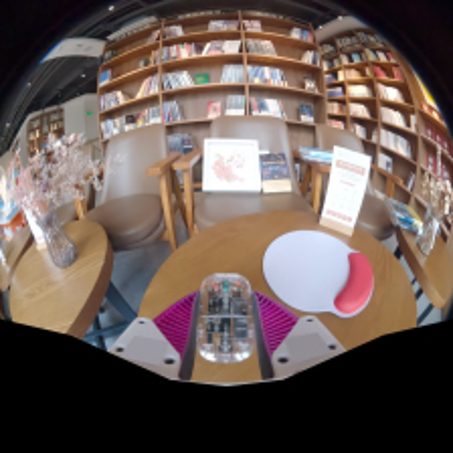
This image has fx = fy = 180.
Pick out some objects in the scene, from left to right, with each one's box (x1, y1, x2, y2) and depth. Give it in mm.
- brown leather chair: [85, 123, 180, 251], 805 mm
- brown leather chair: [174, 115, 313, 235], 745 mm
- white sign card: [202, 138, 261, 192], 882 mm
- dark blue book: [257, 99, 269, 113], 1466 mm
- white mouse pad: [263, 231, 374, 318], 310 mm
- dark blue book: [299, 103, 313, 121], 1564 mm
- brown leather chair: [315, 123, 394, 241], 665 mm
- white sign card: [320, 146, 370, 235], 350 mm

